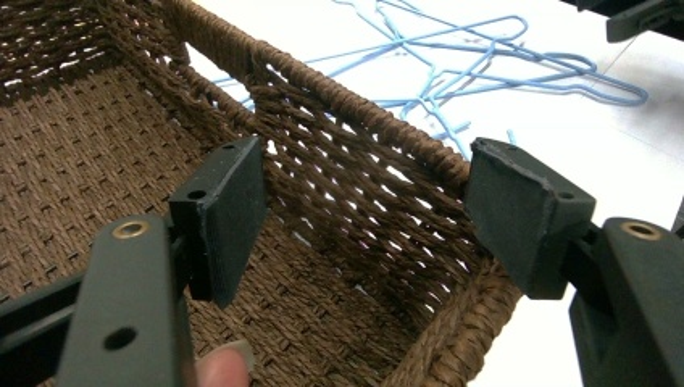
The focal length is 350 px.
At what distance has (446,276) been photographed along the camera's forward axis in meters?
0.15

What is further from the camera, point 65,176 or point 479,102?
point 479,102

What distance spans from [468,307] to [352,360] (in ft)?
0.35

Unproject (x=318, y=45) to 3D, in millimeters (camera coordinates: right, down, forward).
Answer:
(-26, -161, 381)

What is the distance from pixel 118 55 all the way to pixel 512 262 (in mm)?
370

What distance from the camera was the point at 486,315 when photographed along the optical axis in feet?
0.28

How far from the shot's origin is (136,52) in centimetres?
28.1

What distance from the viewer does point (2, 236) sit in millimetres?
212

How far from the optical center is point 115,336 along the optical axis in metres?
0.05

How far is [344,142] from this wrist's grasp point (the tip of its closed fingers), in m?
0.05

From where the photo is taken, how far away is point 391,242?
166 millimetres

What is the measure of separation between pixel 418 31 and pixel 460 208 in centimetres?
36.0

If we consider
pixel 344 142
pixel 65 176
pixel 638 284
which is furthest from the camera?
pixel 65 176

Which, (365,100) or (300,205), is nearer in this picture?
(365,100)

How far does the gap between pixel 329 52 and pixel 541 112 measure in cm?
22.2

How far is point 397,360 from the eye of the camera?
186mm

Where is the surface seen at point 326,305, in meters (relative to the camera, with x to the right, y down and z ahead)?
(-0.009, 0.064, 0.201)

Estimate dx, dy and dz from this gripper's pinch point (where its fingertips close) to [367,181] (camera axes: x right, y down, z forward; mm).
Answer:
(6, -1, 48)

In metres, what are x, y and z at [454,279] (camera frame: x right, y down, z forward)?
(0.047, 0.036, 0.145)

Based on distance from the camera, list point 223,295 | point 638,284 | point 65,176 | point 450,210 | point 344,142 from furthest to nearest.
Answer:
point 65,176 → point 344,142 → point 450,210 → point 223,295 → point 638,284

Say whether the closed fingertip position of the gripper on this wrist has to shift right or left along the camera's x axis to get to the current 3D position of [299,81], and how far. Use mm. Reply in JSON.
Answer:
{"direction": "left", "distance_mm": 24}

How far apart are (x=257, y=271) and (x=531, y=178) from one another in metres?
0.17

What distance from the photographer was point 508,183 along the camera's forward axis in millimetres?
90

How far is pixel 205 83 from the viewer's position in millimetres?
229

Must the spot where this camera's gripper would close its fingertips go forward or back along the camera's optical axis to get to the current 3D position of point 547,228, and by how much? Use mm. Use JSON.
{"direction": "back", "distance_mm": 30}

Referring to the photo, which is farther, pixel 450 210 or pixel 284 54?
pixel 284 54

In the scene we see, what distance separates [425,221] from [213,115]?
0.513 feet
